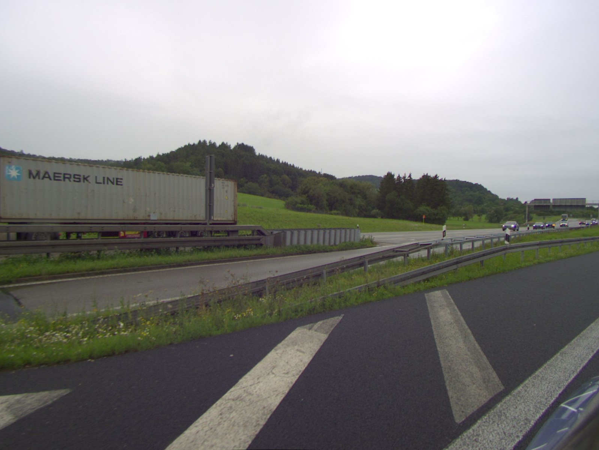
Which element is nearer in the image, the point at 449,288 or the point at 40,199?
the point at 449,288

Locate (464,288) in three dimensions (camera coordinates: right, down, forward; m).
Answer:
(3.73, 1.39, 8.77)

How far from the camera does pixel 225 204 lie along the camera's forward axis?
72.5ft

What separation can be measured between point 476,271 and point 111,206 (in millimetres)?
15300

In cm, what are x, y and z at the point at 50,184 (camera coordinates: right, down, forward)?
(-1055, -164, 1503)

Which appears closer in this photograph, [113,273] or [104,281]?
[104,281]

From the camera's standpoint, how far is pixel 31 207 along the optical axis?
47.7 ft

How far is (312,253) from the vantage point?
1634cm

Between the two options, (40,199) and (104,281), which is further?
(40,199)

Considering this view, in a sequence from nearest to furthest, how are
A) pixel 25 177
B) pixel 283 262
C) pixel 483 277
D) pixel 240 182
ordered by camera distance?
pixel 483 277 → pixel 283 262 → pixel 25 177 → pixel 240 182

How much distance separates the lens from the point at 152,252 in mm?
11902

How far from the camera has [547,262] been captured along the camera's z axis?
14970 millimetres

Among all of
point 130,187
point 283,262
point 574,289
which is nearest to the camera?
point 574,289

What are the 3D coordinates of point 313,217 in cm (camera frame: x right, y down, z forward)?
(172, -90, 4820)

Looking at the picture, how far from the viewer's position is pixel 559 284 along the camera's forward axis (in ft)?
31.0

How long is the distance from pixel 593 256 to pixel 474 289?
1329 cm

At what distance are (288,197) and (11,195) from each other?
59381mm

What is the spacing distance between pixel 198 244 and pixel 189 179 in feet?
27.3

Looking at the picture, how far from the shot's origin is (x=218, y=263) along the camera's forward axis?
1222 centimetres

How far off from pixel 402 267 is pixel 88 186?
13.9 m

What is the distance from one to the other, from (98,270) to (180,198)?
34.3 ft

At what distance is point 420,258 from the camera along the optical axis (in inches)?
556

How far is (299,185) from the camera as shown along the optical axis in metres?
80.0
